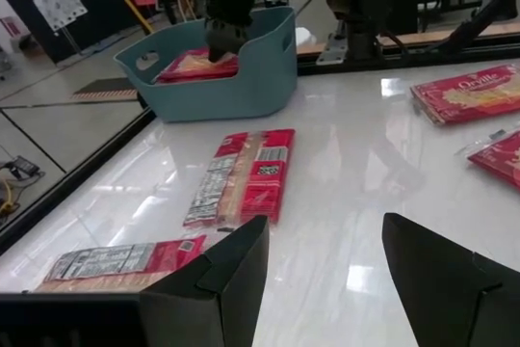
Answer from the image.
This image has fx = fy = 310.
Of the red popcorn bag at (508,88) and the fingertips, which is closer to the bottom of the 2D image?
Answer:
The fingertips are closer to the bottom edge than the red popcorn bag at (508,88).
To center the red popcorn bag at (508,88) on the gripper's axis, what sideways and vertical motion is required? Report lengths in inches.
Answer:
Aligning the claw with the red popcorn bag at (508,88) in gripper coordinates takes 10.0 in to the right and 1.1 in up.
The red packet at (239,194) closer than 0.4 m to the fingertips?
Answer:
Yes.
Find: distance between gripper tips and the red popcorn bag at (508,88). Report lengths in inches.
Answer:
The separation between the fingertips and the red popcorn bag at (508,88) measures 15.7 in.
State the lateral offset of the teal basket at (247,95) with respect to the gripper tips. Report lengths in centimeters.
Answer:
The TCP must translate sideways to align with the teal basket at (247,95), by 8.1 cm to the left.
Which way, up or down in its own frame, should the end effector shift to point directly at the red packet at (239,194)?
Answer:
For pointing at the red packet at (239,194), the required vertical shift in the gripper's own frame is down.
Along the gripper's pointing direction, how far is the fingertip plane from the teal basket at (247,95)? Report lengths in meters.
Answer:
Ignoring sideways offset, the teal basket at (247,95) is ahead of the fingertips along the gripper's axis by 0.368 m.
